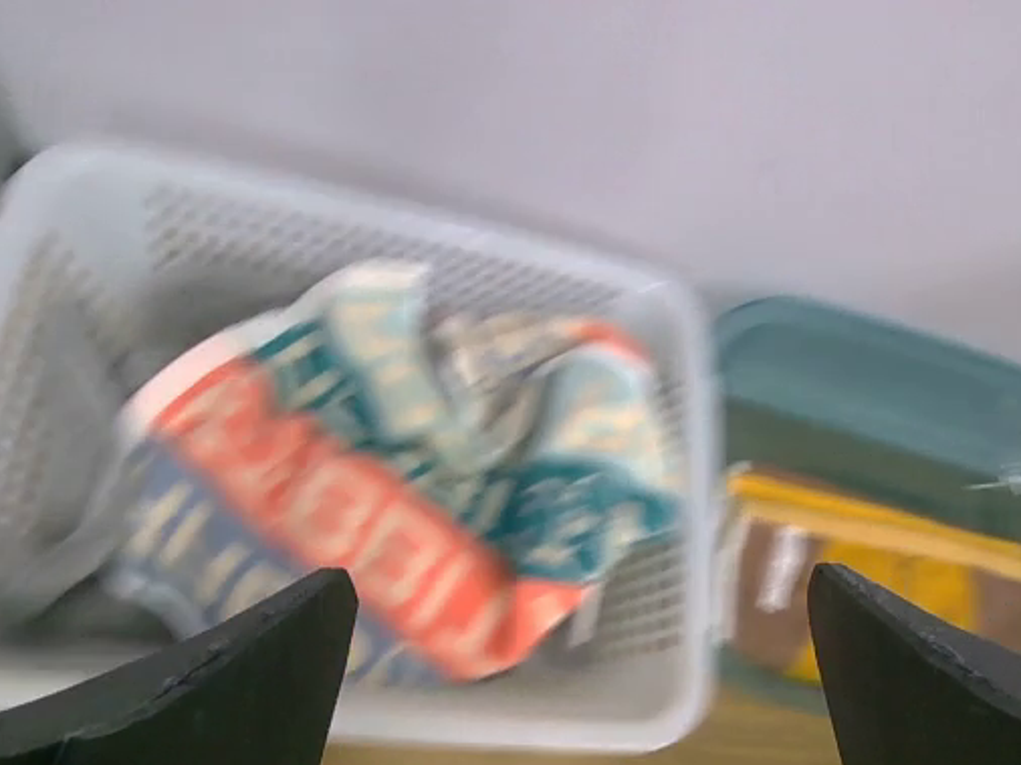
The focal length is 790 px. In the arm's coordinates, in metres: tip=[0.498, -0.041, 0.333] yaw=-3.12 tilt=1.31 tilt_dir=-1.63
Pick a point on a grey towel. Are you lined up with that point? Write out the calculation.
Grey towel: pixel (57, 576)
Spot straight below the gripper: (432, 713)
Offset right in the picture ≈ -0.171 m
Offset up in the picture ≈ 0.064 m
Picture right, in the arm's axes = (cos(yaw), sin(yaw)) = (cos(-3.12), sin(-3.12)) = (-1.000, -0.022)
Picture up, in the arm's axes = (-sin(yaw), cos(yaw)) = (0.022, -1.000)
Move = offset right × picture right + offset up × picture up = -0.171 × (-1.000, -0.022) + 0.064 × (0.022, -1.000) = (0.172, -0.060) m
New position = tip + move = (0.498, -0.041) + (0.172, -0.060) = (0.670, -0.101) m
Length of the move = √(0.172² + (-0.060)²) = 0.182 m
Lined up (within 0.02 m)? 0.182 ≥ 0.02, so no
